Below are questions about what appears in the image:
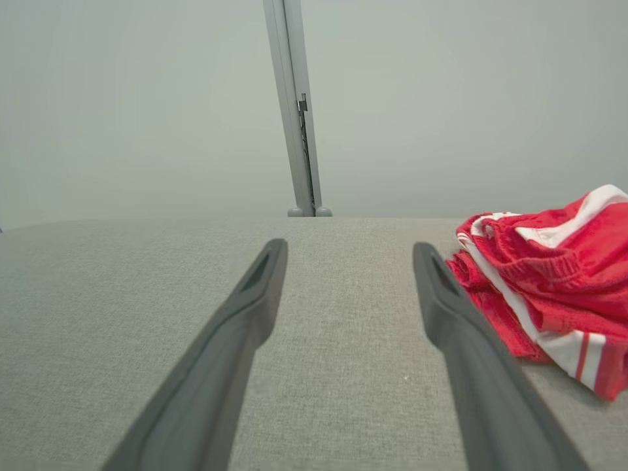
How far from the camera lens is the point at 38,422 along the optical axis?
24.8cm

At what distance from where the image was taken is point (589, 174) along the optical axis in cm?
59.7

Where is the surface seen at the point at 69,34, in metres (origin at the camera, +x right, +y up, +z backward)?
(-0.514, 0.422, -0.706)

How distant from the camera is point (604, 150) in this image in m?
0.567

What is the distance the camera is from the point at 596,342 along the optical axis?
0.173 m

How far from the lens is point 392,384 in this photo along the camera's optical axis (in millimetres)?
226

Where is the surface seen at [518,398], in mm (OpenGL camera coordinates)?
(40, -32, -58)

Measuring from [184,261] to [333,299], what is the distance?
201 mm

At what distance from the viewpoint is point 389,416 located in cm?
20.8

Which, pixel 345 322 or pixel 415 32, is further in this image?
pixel 415 32

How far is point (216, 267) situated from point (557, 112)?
0.661 meters

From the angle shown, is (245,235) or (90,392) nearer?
(90,392)

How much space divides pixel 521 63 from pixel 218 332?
69.5cm

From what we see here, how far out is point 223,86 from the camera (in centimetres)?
68.8

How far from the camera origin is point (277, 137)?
2.364 ft

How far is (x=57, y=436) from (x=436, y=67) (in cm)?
69.7

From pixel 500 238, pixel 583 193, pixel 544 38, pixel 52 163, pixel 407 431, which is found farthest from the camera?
pixel 52 163

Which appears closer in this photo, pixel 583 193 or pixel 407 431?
pixel 407 431

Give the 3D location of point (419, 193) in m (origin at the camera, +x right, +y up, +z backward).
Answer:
(0.239, 0.097, -0.707)

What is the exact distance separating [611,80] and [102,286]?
0.855 m

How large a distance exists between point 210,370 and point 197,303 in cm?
28.5

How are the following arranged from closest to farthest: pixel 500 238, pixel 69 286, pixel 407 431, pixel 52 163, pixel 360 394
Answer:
pixel 407 431 < pixel 360 394 < pixel 500 238 < pixel 69 286 < pixel 52 163

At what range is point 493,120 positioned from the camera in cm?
59.3
